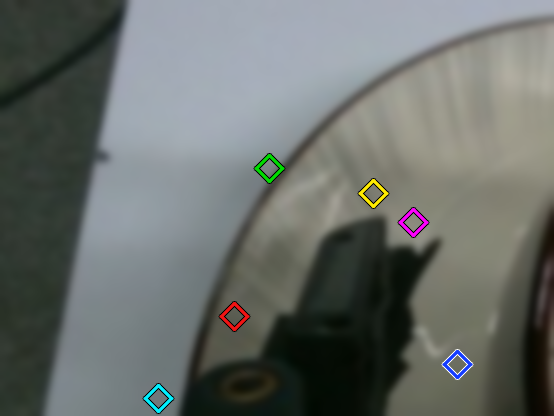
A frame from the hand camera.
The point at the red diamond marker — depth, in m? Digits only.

0.114

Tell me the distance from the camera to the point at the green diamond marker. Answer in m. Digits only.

0.159

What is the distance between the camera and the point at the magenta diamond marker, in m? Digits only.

0.140

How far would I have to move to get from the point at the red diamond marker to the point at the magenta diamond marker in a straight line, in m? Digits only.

0.046

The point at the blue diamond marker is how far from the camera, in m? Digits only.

0.133

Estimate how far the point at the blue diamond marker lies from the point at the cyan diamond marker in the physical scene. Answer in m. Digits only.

0.059

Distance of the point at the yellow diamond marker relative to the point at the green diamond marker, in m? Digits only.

0.032

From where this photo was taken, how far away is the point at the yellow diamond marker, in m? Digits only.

0.135

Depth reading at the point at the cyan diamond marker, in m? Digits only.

0.136

